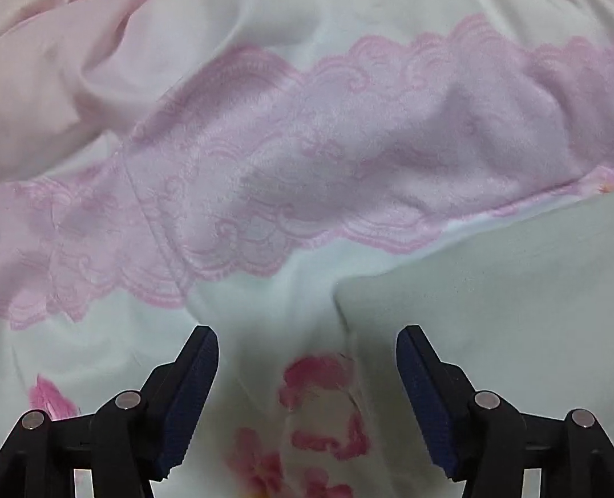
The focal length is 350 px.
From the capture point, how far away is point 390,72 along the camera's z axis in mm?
156

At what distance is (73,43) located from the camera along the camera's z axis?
16.9 cm

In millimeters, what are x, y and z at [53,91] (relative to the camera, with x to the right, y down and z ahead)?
(-174, -107, 175)

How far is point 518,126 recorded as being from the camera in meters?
0.162

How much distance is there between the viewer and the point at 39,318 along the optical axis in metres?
0.177

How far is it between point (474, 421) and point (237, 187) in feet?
0.461

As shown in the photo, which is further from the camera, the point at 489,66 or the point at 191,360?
the point at 489,66

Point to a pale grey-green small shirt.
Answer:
(540, 312)

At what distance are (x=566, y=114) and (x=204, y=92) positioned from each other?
0.699ft

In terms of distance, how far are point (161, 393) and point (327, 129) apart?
13.3 cm

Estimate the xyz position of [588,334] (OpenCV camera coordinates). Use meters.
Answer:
(0.166, 0.052, 0.153)

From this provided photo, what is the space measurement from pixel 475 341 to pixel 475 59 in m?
0.148

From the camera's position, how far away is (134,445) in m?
0.062

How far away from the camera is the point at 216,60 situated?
6.06 inches

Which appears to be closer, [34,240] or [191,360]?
[191,360]

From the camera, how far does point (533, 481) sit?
142mm

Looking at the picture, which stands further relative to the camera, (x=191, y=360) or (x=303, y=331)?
(x=303, y=331)

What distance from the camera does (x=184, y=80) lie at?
15.7cm

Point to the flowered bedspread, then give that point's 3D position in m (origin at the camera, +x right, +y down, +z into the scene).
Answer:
(311, 141), at (0.002, -0.051, 0.161)
